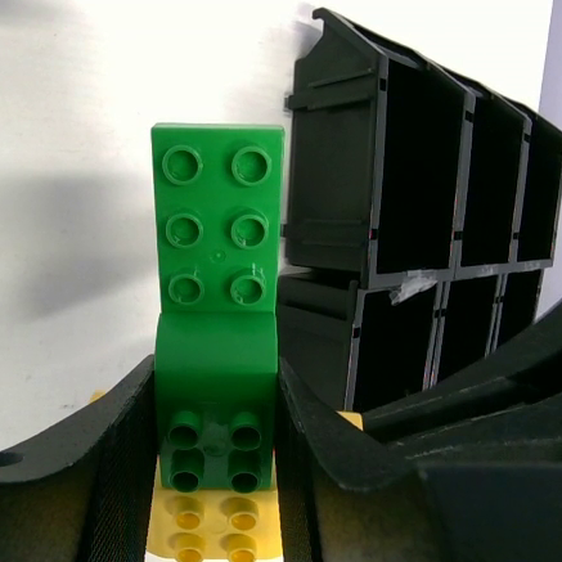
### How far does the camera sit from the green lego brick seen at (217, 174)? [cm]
12

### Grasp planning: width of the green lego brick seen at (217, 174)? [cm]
3

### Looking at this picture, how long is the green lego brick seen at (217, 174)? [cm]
5

